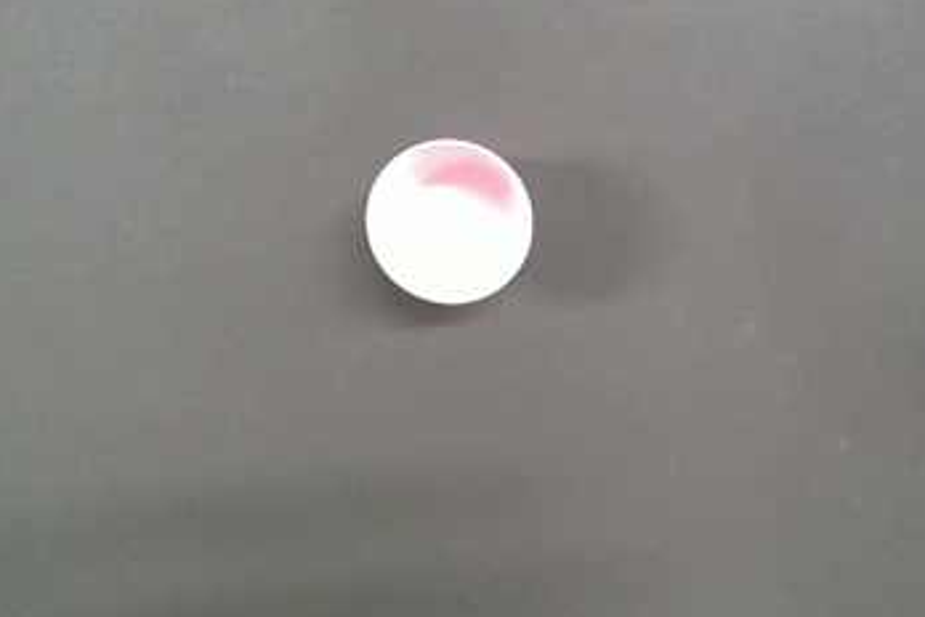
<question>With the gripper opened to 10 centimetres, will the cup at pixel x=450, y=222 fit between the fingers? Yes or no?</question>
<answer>Yes</answer>
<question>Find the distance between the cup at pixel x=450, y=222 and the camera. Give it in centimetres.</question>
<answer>Approx. 52 centimetres</answer>
